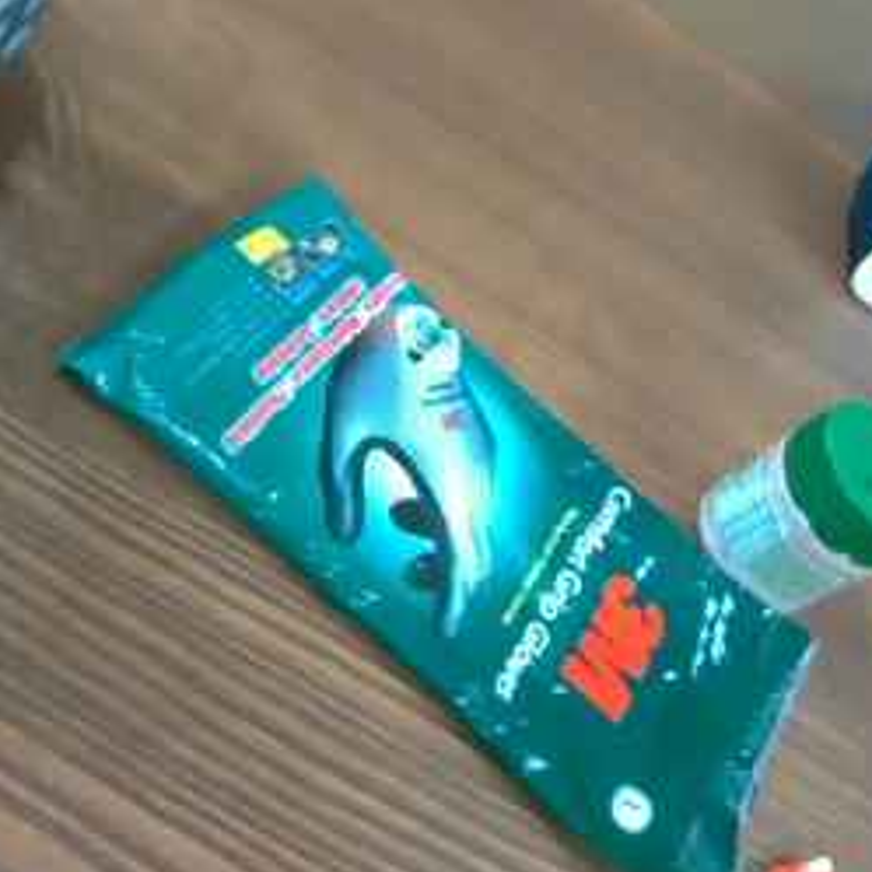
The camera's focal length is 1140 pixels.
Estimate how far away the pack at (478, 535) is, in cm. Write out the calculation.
True size ≈ 29.0 cm
Opposite edges: (180, 263), (754, 787)
Size in pixels = √((754 − 180)² + (787 − 263)²) = 777 px
Distance = focal length × true size ÷ size in pixels = 1140 × 29.0 ÷ 777 = 42.5 cm
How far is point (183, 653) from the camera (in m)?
0.35
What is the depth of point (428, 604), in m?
0.39
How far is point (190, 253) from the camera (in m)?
0.42
